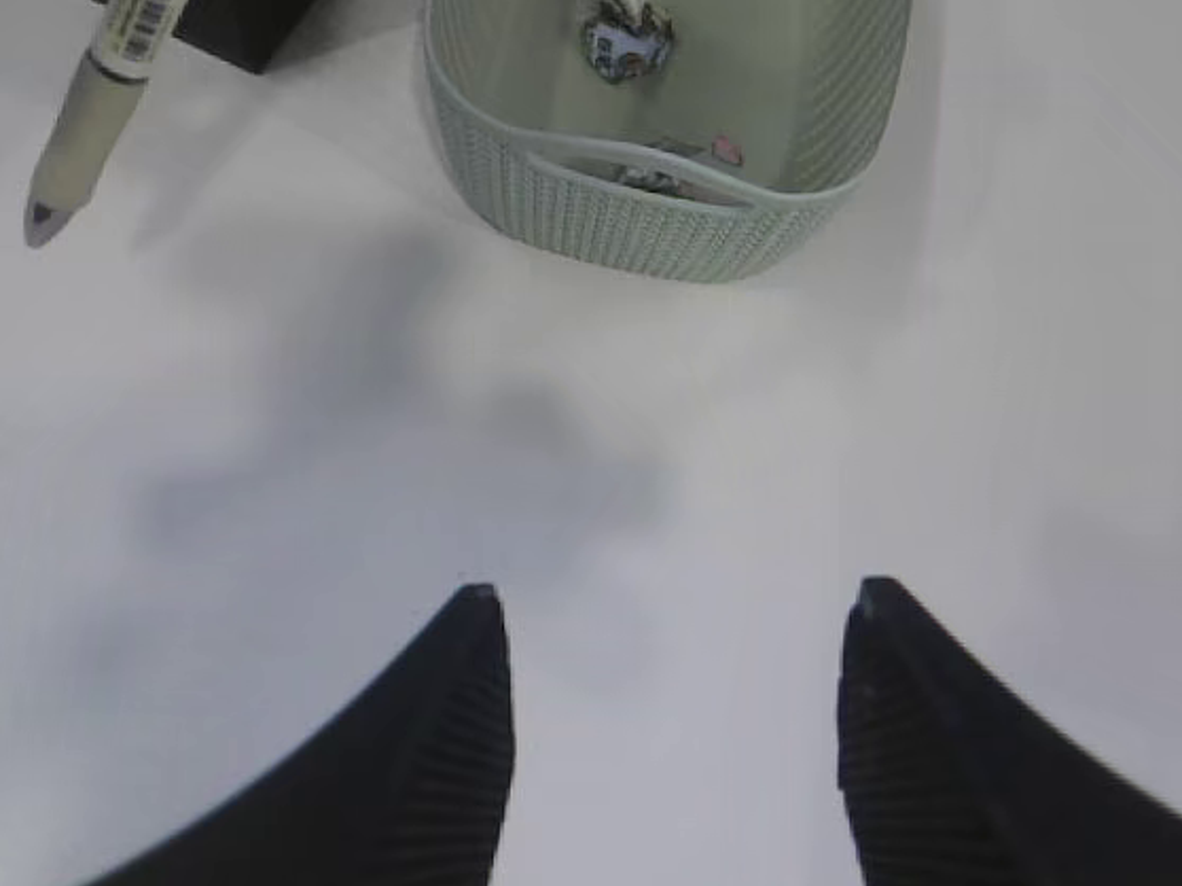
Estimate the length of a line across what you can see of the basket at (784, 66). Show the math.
Actual span ≈ 14.6 cm
Opposite edges: (435, 102), (892, 102)
Span in pixels = 892 - 435 = 457 px
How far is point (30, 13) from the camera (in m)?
0.39
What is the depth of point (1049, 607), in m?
0.38
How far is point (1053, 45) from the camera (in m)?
0.48
